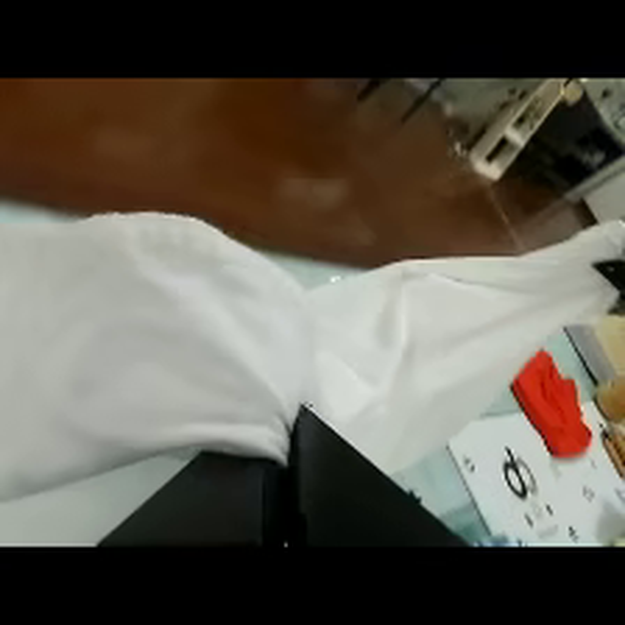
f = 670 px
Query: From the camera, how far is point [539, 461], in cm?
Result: around 114.6 centimeters
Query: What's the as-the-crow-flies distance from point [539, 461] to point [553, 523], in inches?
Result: around 4.7 inches
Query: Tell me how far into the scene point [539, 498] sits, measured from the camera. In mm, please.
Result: around 1069 millimeters
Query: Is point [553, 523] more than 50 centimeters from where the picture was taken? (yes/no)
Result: yes
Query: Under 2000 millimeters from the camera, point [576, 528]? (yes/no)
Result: yes
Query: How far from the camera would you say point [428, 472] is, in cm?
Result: around 87.8 centimeters
